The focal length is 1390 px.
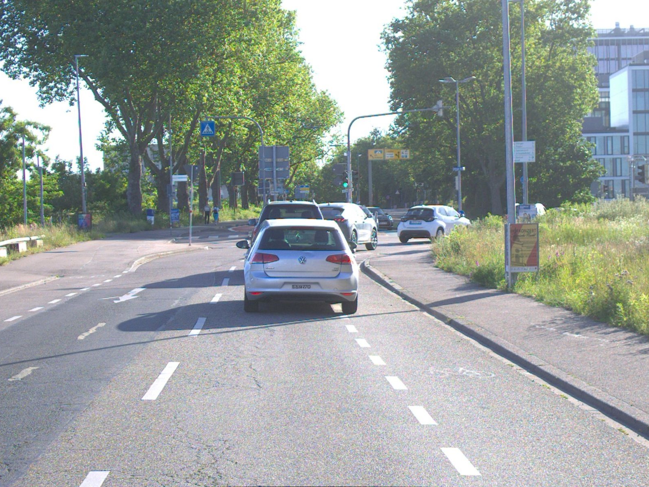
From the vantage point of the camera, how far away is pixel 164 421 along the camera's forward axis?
34.1 feet

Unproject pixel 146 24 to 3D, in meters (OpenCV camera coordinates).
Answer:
(-10.22, -12.49, 79.65)

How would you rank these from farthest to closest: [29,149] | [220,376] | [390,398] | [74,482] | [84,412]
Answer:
[29,149], [220,376], [390,398], [84,412], [74,482]

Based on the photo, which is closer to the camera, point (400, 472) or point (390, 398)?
point (400, 472)

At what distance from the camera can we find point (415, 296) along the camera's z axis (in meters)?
26.8

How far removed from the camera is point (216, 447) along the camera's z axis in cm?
941

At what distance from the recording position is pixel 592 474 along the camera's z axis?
861cm

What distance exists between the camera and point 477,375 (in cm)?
1391

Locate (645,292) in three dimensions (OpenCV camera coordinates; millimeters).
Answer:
(4356, 666, 18897)

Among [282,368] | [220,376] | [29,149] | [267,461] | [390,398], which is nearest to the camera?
[267,461]

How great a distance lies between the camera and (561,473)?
8.65 metres

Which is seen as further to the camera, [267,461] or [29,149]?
[29,149]

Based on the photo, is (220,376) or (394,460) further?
(220,376)

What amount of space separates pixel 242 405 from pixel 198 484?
3.24m

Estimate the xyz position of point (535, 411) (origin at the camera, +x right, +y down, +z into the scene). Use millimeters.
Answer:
(1728, 1365, 11410)

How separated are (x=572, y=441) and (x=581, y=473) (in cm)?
122

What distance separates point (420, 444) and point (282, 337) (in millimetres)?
8257

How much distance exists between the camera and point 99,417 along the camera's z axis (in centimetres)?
1067

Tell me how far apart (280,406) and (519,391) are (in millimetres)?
2555

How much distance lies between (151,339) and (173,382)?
4796mm

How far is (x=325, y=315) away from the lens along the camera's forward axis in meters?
21.6

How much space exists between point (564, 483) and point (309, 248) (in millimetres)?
12464

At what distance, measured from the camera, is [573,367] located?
46.6 ft
